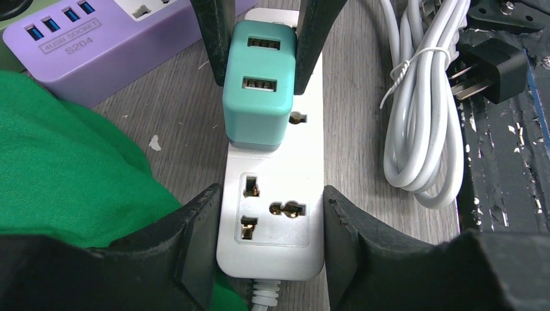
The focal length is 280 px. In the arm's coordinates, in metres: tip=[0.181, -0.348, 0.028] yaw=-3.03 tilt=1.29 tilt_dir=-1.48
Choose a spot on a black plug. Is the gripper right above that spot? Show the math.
Black plug: at (493, 59)
Where the gripper would land: (270, 190)
Offset right in the image: about 0.140 m
Offset up in the image: about 0.082 m
Image right, in the arm's axes = (cos(yaw), sin(yaw)) = (cos(-3.03), sin(-3.03)) = (-0.994, -0.111)
Image up, in the arm's axes = (-sin(yaw), cos(yaw)) = (0.111, -0.994)
Move = offset right * image right + offset up * image up = 0.140 * (-0.994, -0.111) + 0.082 * (0.111, -0.994) = (-0.130, -0.097) m
Target = tip + move = (0.181, -0.348) + (-0.130, -0.097) = (0.051, -0.445) m
Distance to move = sqrt((-0.130)^2 + (-0.097)^2) = 0.162 m
Lined up (within 0.02 m)? 0.162 >= 0.02, so no
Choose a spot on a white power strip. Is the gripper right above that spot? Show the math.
White power strip: at (270, 244)
Where the gripper would land: (270, 190)
Offset right in the image: about -0.001 m
Offset up in the image: about -0.030 m
Image right, in the arm's axes = (cos(yaw), sin(yaw)) = (cos(-3.03), sin(-3.03)) = (-0.994, -0.111)
Image up, in the arm's axes = (-sin(yaw), cos(yaw)) = (0.111, -0.994)
Move = offset right * image right + offset up * image up = -0.001 * (-0.994, -0.111) + (-0.030) * (0.111, -0.994) = (-0.002, 0.030) m
Target = tip + move = (0.181, -0.348) + (-0.002, 0.030) = (0.179, -0.318) m
Distance to move = sqrt((-0.002)^2 + 0.030^2) = 0.030 m
Lined up (within 0.02 m)? 0.030 >= 0.02, so no
